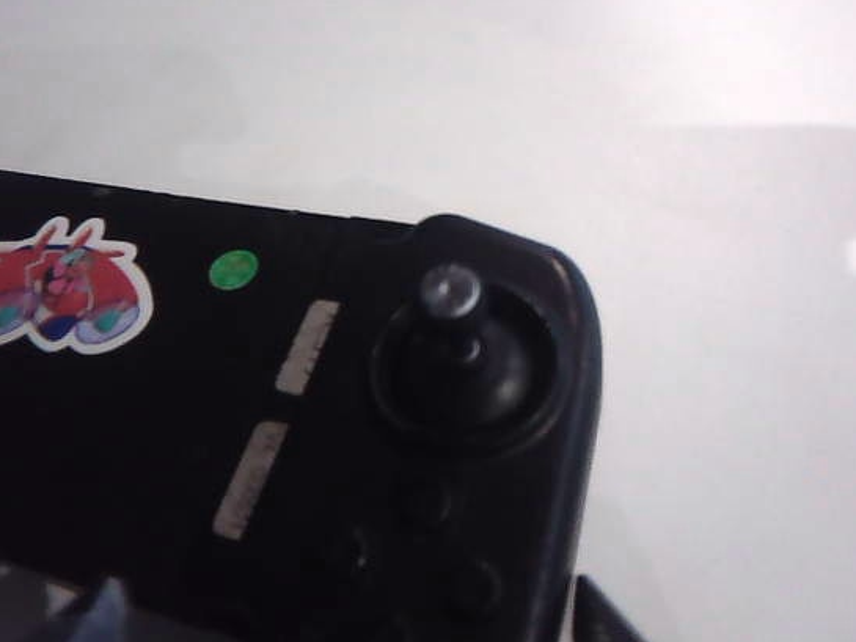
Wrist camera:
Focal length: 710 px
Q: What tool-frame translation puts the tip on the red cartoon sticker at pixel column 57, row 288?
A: Left 65 mm, then up 7 mm, then forward 65 mm
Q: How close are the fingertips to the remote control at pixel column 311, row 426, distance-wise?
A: Approx. 29 mm
